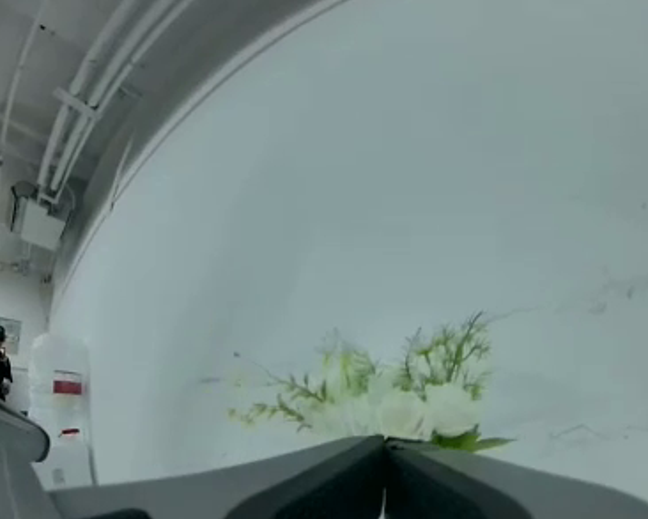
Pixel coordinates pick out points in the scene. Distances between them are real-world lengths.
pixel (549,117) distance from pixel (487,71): 167 millimetres.
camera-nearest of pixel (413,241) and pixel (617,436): Pixel (617,436).
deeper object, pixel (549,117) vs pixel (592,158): Pixel (549,117).
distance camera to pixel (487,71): 397 millimetres.
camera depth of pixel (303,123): 628 millimetres.
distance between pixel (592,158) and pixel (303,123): 579 millimetres.
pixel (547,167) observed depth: 282 millimetres.
